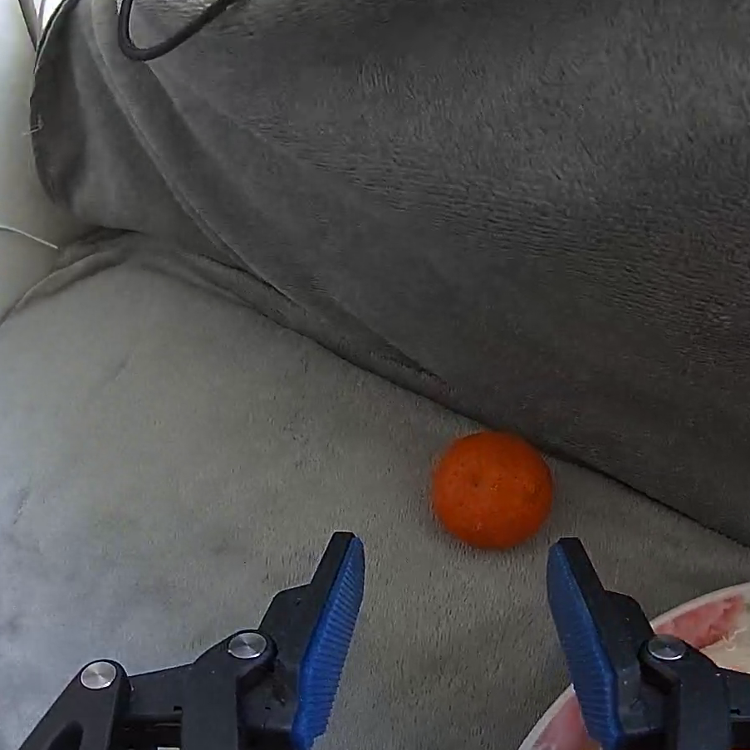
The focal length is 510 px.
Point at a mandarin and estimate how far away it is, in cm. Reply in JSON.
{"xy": [491, 489], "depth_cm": 16.1}
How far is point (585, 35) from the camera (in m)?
0.071
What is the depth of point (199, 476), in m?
0.202
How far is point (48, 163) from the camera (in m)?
0.227
